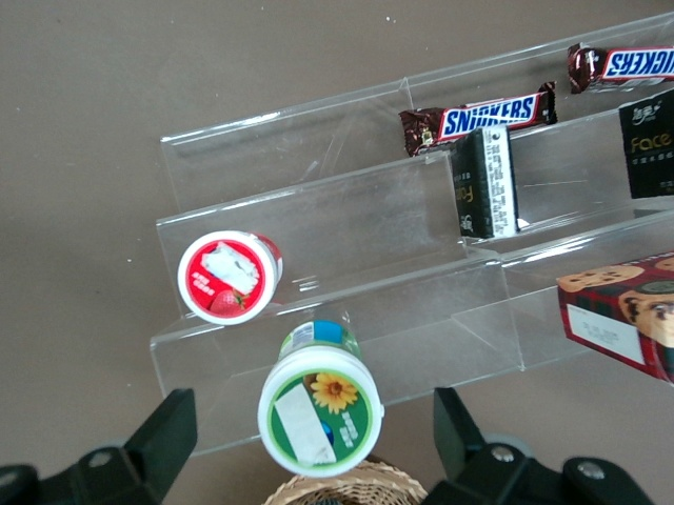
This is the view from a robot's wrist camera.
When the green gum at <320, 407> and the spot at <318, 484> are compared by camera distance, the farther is the spot at <318, 484>.
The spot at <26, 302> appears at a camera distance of 38.8 cm.
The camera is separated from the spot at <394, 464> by 41.4 cm.
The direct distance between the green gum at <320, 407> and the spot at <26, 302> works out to 36.5 cm.
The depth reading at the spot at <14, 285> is 38.6 cm.
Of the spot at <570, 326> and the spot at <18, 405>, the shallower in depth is the spot at <570, 326>.
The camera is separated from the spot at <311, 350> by 18.4 cm.
